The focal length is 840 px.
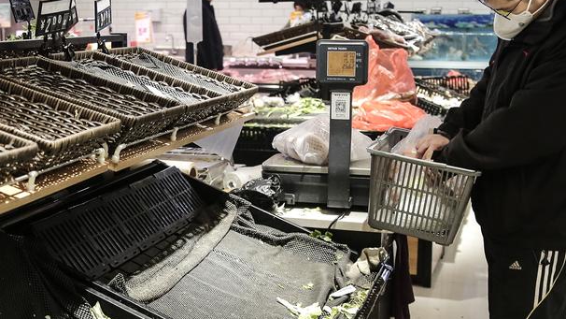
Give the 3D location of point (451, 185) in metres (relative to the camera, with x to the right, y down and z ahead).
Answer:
(0.55, 0.09, 2.88)

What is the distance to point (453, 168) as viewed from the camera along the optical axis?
9.20 ft

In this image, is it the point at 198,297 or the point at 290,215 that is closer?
the point at 198,297

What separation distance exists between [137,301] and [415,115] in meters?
3.78

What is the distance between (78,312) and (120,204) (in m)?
0.71

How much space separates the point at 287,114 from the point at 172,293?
370cm

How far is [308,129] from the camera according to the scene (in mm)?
3844

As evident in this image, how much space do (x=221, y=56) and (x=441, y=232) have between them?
20.3 feet

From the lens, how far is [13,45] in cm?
274

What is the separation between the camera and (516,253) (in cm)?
291

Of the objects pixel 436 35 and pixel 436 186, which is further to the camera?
pixel 436 35

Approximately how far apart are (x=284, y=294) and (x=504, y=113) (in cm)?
90

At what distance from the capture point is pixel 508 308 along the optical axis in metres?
2.96

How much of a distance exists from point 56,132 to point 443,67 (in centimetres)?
867

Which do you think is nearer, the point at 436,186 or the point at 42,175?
the point at 42,175

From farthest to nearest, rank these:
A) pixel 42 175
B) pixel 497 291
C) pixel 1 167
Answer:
1. pixel 497 291
2. pixel 42 175
3. pixel 1 167

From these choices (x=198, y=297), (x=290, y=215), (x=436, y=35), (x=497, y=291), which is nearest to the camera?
(x=198, y=297)

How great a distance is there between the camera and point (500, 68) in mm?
3050

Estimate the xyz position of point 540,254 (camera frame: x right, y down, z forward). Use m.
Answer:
(0.83, 0.31, 2.89)

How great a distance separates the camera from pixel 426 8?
39.5 ft

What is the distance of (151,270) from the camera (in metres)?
2.54

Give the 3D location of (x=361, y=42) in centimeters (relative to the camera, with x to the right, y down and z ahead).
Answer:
(32, -49, 357)

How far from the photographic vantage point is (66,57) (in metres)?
2.93
